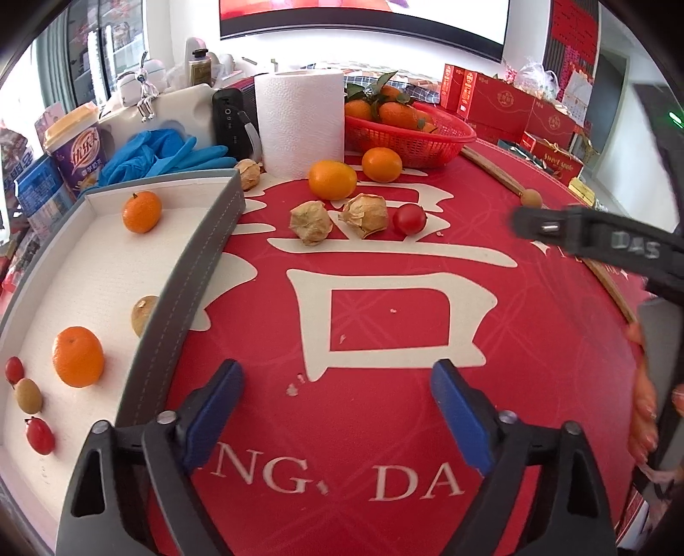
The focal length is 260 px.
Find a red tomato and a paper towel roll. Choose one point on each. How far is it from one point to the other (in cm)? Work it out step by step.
Red tomato: pixel (409, 220), depth ≈ 16.7 cm
Paper towel roll: pixel (300, 121), depth ≈ 17.9 cm
Gap in the image plane ≈ 11.9 cm
Depth gap = 17.9 - 16.7 = 1.2 cm
Distance = √(gap in the image plane² + depth gap²) = √(11.9² + 1.2²) = 12.0 cm
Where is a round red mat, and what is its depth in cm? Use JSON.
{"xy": [535, 341], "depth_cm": 12.9}
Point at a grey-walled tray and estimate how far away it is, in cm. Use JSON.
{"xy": [201, 274], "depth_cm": 14.1}
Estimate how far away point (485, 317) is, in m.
0.140
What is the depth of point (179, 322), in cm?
11.9
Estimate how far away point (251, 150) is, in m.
0.241
